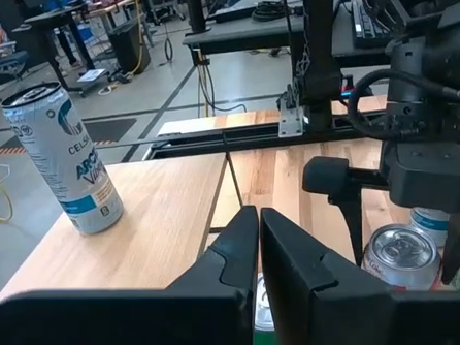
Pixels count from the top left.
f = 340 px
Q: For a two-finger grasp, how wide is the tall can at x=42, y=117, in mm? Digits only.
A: 56
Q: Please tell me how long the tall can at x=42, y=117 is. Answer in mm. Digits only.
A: 158
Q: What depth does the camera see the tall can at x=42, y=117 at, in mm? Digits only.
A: 290
